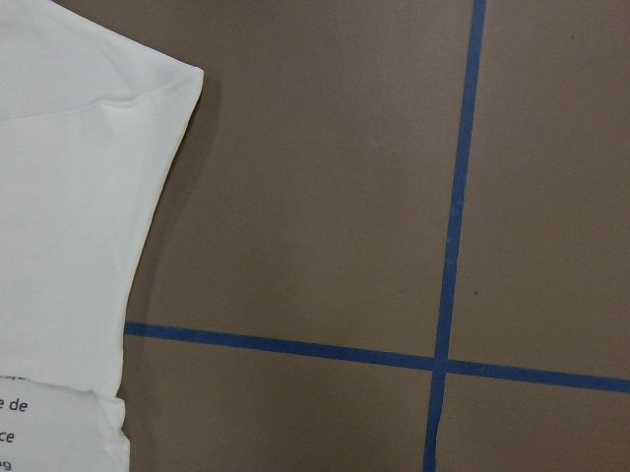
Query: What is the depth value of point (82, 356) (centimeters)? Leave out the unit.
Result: 34.1
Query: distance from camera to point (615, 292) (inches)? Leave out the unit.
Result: 13.5
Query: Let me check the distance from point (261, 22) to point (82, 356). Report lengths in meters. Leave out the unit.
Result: 0.293
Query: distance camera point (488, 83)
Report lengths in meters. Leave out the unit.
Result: 0.353
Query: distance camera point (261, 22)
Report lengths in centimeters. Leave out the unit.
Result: 36.1
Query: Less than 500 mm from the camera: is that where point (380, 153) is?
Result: yep
